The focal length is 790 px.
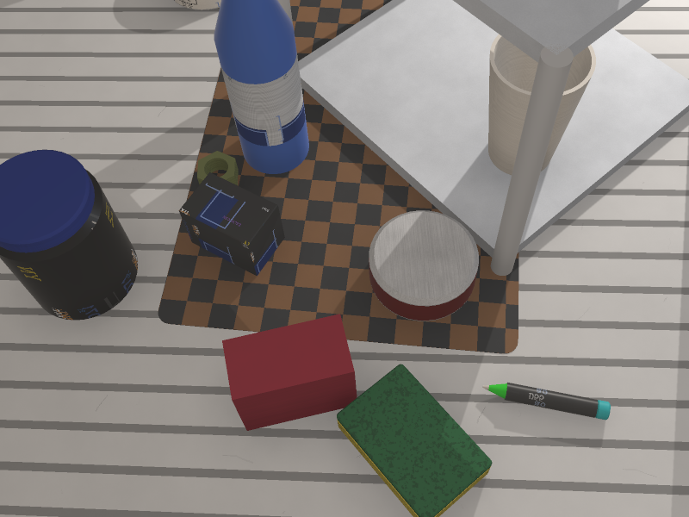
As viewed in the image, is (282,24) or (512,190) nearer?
(512,190)

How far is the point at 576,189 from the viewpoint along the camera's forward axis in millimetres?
656

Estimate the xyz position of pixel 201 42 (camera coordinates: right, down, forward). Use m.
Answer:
(-0.141, -0.213, 0.779)

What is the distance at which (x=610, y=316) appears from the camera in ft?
2.011

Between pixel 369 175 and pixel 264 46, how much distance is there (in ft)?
0.541

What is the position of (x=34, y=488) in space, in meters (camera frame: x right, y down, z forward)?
(-0.223, 0.165, 0.566)

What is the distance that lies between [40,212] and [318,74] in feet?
0.983

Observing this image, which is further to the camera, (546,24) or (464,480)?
(464,480)

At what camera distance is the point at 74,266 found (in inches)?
22.20

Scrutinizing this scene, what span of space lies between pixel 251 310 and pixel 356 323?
8.5cm

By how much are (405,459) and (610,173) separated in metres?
0.309

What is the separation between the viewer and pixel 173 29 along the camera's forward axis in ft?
2.590

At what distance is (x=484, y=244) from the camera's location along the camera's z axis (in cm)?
63.9

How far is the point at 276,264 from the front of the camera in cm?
64.9

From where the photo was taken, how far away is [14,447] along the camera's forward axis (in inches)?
22.92

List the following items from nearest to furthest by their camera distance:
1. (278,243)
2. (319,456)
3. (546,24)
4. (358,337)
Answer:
(546,24), (319,456), (358,337), (278,243)

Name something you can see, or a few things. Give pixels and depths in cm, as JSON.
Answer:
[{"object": "sponge", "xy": [413, 444], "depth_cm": 54.5}, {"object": "jar", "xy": [63, 235], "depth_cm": 53.8}, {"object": "block", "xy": [290, 372], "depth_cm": 53.0}, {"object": "marker", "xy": [552, 400], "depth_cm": 56.8}]

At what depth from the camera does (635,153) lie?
2.240ft
